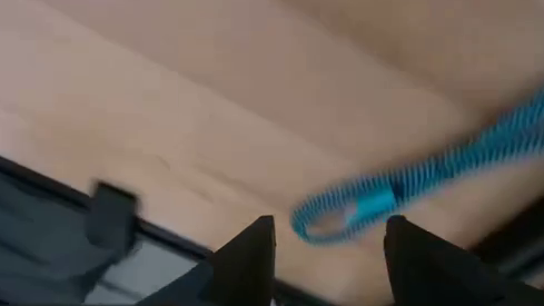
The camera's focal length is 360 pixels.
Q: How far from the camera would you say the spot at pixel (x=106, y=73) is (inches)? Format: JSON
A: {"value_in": 6.4}
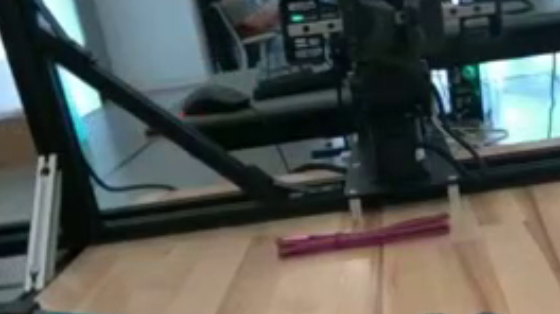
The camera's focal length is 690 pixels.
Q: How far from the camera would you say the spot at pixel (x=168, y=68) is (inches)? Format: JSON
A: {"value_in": 213.1}
